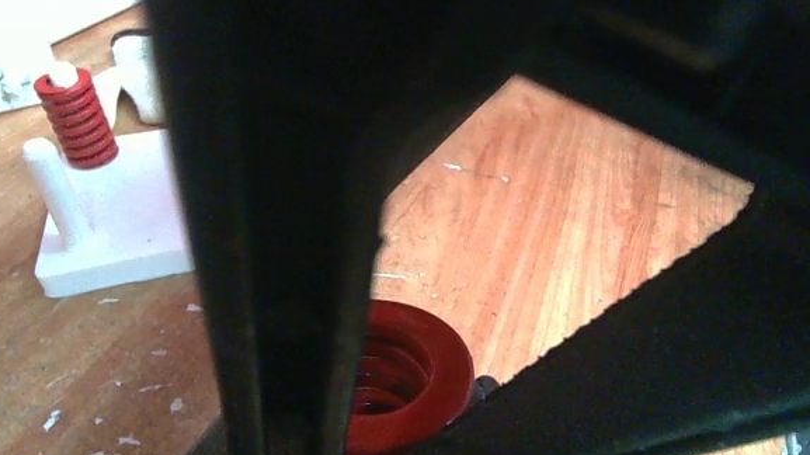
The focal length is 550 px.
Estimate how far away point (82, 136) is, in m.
0.31
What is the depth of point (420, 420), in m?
0.07
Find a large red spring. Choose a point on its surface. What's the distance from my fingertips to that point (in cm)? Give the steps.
Where the fingertips would meet: pixel (374, 401), depth: about 9.5 cm
Large red spring: pixel (72, 104), depth: about 29.8 cm
Forward = object depth - fingertip depth = 29.8 - 9.5 = 20.3 cm
Right of the fingertips: about -16.4 cm
Down from the fingertips: about -9.1 cm
Total distance = sqrt(forward^2 + right^2 + down^2) = sqrt(20.3^2 + (-16.4)^2 + (-9.1)^2) = 27.6 cm
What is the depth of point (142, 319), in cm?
25.9
